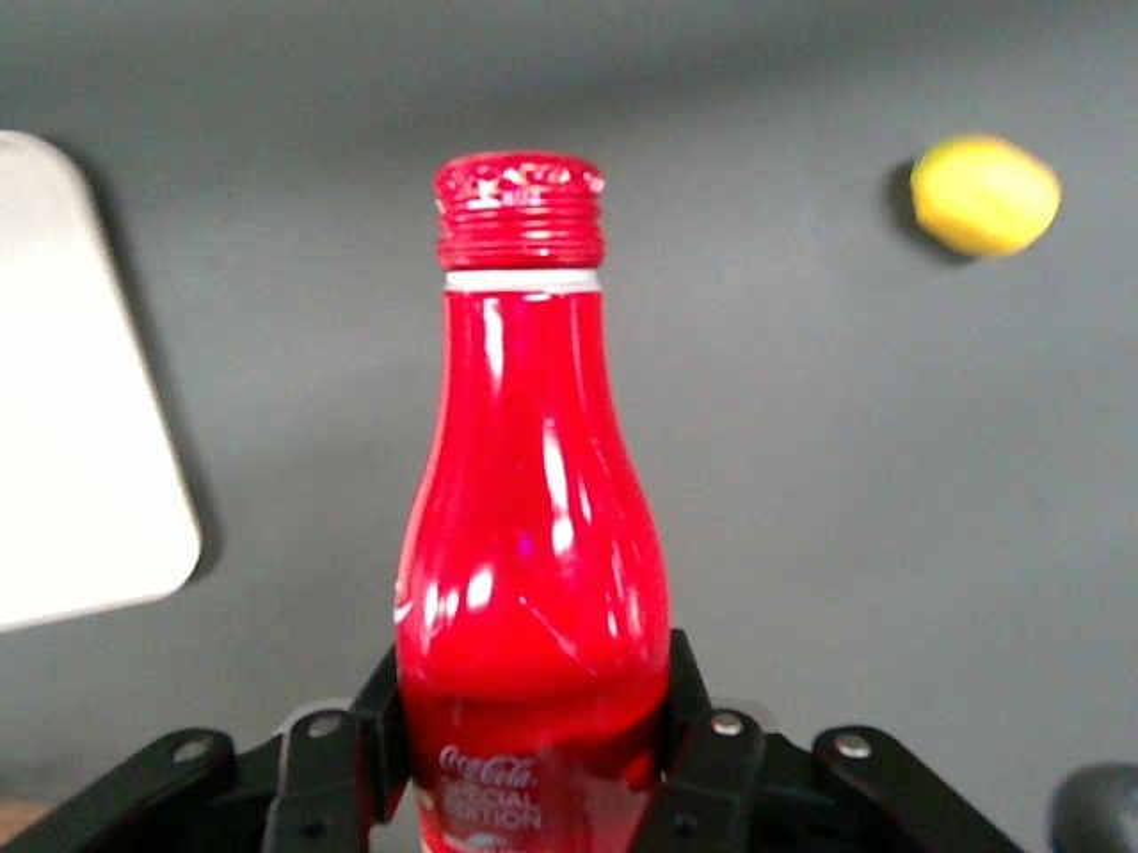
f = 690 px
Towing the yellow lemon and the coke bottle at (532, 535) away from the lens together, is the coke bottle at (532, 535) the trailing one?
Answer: yes
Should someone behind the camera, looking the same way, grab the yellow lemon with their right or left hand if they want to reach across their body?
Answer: left
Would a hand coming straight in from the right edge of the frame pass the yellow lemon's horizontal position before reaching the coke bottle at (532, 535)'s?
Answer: yes
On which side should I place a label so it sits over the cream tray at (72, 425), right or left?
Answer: left
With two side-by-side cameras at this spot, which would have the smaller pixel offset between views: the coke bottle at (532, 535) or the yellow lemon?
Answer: the yellow lemon
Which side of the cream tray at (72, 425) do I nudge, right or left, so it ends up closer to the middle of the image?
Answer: left
